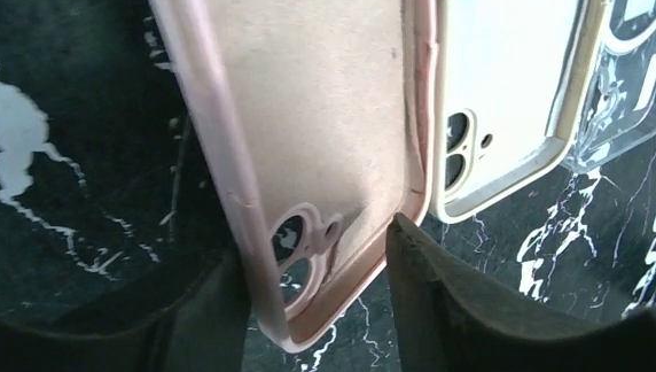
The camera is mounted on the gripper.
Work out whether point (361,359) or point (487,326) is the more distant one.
point (361,359)
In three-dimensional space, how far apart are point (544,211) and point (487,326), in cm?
20.4
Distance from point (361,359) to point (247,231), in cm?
13.8
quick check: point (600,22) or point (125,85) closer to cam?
point (125,85)
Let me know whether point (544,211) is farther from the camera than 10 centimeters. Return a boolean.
true
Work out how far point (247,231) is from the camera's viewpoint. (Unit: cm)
11.0
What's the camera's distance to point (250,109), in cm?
10.9
